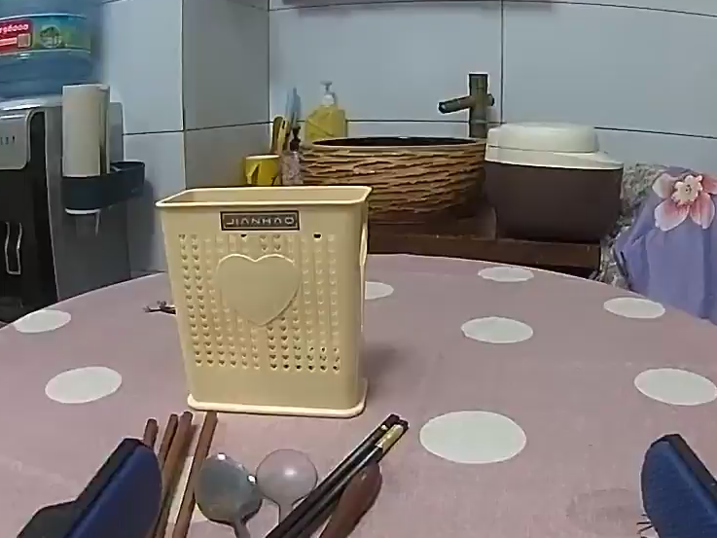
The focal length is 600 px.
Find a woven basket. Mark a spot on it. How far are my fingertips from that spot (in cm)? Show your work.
Where the fingertips would meet: at (405, 437), depth ≈ 12.9 cm
Woven basket: at (411, 176), depth ≈ 103.1 cm
Ahead = object depth − fingertip depth = 103.1 − 12.9 = 90.2 cm
Right of the fingertips ≈ 1.8 cm
Down from the fingertips ≈ -20.2 cm
Total distance = √(ahead² + right² + down²) = √(90.2² + 1.8² + (-20.2)²) = 92.5 cm
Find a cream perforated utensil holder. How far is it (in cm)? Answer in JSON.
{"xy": [265, 269], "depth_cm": 38.7}
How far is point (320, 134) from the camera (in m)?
1.39
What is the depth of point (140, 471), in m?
0.10
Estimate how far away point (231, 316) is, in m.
0.40
